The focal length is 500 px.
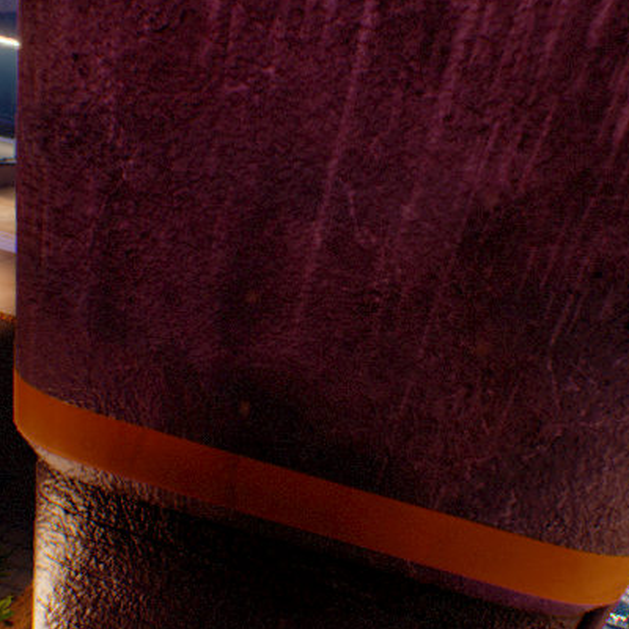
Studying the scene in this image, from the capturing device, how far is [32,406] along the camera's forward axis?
100 inches

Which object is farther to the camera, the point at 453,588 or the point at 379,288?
the point at 453,588

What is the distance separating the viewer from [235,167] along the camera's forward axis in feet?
6.28

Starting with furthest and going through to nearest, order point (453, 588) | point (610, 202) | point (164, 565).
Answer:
1. point (164, 565)
2. point (453, 588)
3. point (610, 202)

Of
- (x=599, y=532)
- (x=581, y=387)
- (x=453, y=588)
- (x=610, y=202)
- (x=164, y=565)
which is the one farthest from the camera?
(x=164, y=565)

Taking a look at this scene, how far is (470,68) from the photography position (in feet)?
5.42

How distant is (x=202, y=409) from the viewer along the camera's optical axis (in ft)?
7.54

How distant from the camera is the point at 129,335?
7.35ft

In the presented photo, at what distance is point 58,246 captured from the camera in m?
2.19

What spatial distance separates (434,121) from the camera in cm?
173

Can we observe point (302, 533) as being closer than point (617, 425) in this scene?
No

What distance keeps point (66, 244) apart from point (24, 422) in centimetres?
103

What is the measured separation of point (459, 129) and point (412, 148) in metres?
0.17

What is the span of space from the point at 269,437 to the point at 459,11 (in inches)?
71.1

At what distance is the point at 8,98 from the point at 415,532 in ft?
199

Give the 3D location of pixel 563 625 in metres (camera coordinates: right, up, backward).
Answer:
(1.28, -1.59, -2.47)

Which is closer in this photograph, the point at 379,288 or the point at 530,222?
the point at 530,222

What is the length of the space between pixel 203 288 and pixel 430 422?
43.3 inches

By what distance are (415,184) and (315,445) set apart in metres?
1.20

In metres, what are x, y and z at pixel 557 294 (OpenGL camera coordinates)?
(0.92, 0.07, -1.83)

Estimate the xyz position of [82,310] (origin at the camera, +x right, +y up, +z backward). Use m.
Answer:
(-0.99, 0.02, -2.25)

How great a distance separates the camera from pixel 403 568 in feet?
7.98

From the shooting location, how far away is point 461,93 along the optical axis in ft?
5.52
